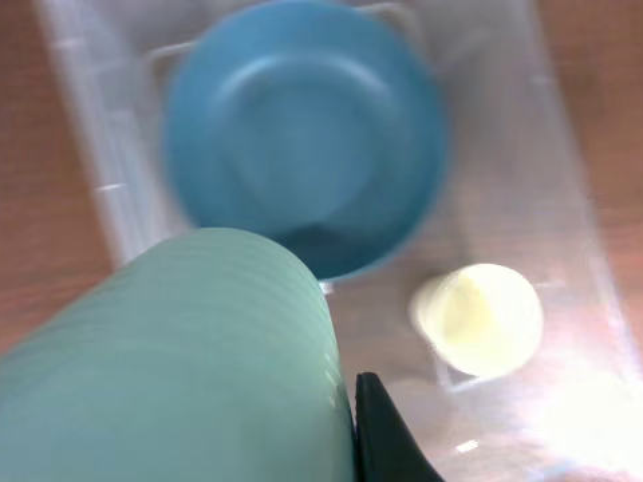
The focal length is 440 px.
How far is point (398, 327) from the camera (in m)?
0.389
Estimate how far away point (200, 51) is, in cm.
30.8
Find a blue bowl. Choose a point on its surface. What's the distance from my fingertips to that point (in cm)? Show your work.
Where the fingertips would meet: at (348, 396), depth: about 9.5 cm
Blue bowl: at (304, 134), depth: about 36.5 cm
Ahead = object depth - fingertip depth = 36.5 - 9.5 = 27.0 cm
Right of the fingertips: about -3.9 cm
Down from the fingertips: about -12.4 cm
Distance = sqrt(ahead^2 + right^2 + down^2) = sqrt(27.0^2 + (-3.9)^2 + (-12.4)^2) = 30.0 cm
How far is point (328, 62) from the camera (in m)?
0.349
